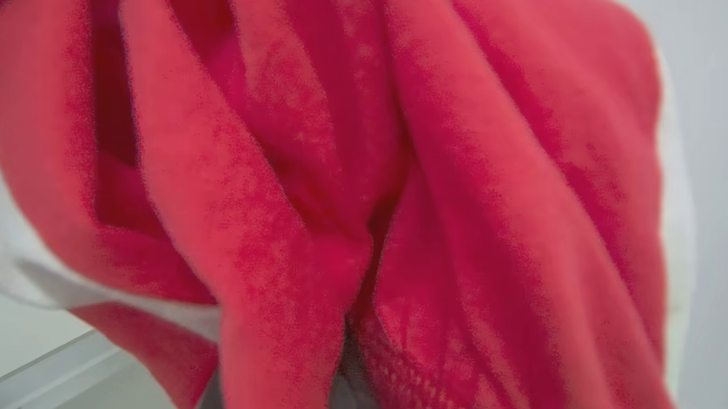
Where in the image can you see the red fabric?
(354, 186)

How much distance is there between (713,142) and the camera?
0.43 m

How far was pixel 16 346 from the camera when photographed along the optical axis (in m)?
0.48

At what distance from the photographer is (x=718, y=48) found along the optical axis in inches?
16.05

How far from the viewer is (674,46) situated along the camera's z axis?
16.90 inches
